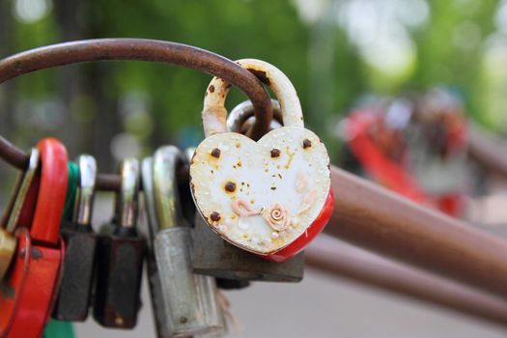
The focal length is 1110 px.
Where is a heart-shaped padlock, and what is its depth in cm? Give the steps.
Location: (262, 175)
Opposite edges: (239, 61), (283, 260)
Span in the image = √((283 − 239)² + (260 − 61)²) = 204 px
Actual span ≈ 7.3 cm
Depth = focal length × actual span ÷ span in the image = 1110 × 7.3 ÷ 204 = 39.7 cm
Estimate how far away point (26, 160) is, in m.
0.444
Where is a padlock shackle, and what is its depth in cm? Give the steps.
Location: (268, 79)
Opposite edges: (204, 105), (295, 89)
Span in the image = √((295 − 204)² + (105 − 89)²) = 92 px
Actual span ≈ 3.5 cm
Depth = focal length × actual span ÷ span in the image = 1110 × 3.5 ÷ 92 = 42.2 cm
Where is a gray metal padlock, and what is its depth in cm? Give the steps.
Location: (229, 254)
Opposite edges: (239, 287), (244, 101)
Span in the image = √((244 − 239)² + (287 − 101)²) = 186 px
Actual span ≈ 7.1 cm
Depth = focal length × actual span ÷ span in the image = 1110 × 7.1 ÷ 186 = 42.4 cm
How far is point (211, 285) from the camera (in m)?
0.449
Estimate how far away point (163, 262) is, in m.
0.444
